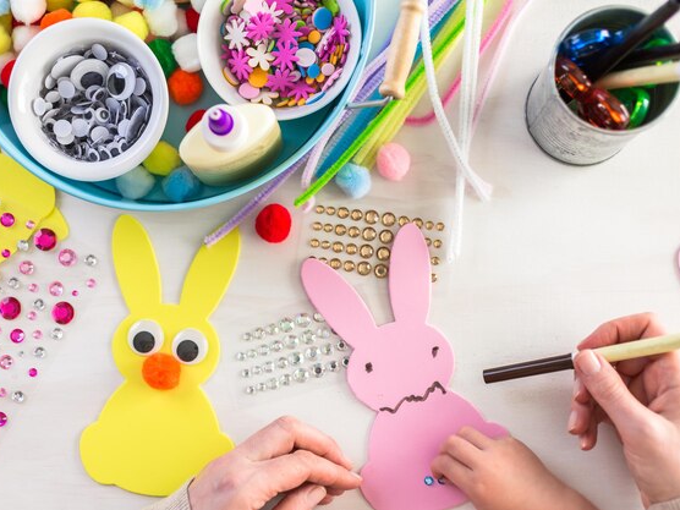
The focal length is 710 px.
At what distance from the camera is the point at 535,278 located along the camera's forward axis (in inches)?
25.5

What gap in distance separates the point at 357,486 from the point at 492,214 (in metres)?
0.27

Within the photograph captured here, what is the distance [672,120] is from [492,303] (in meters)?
0.24

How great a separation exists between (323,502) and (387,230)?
247mm

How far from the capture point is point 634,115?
0.57 metres

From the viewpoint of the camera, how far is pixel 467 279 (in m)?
0.65

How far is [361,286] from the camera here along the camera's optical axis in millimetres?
648

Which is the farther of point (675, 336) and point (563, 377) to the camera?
point (563, 377)

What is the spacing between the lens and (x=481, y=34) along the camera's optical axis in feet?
2.15

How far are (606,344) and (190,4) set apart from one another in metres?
0.47

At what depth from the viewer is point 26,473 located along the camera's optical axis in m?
0.63

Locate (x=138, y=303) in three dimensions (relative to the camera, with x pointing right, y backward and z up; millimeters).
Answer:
(-184, -644, -45)

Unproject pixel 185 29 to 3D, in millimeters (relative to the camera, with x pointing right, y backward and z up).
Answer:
(-138, -629, 200)

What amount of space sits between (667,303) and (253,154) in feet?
1.29

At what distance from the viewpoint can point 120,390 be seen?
64cm

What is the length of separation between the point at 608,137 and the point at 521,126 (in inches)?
4.6

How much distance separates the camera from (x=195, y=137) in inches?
21.7

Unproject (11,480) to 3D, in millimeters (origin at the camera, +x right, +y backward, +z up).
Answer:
(-296, -633, -203)

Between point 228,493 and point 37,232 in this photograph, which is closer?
point 228,493

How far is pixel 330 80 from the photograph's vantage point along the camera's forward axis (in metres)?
0.59
